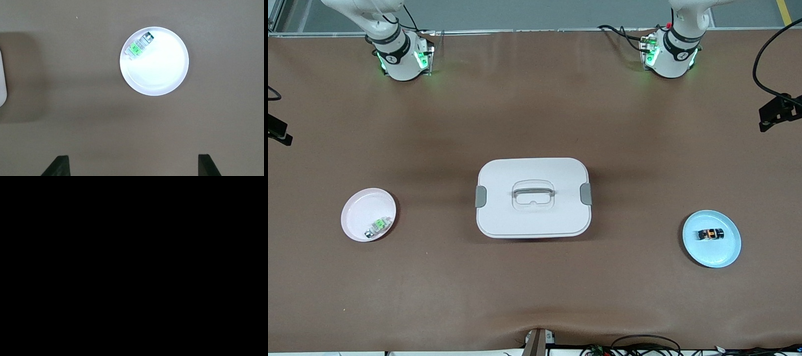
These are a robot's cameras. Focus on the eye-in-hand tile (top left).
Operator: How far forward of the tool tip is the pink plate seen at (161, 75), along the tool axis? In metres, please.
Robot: 0.444
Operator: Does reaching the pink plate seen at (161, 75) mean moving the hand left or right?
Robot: right
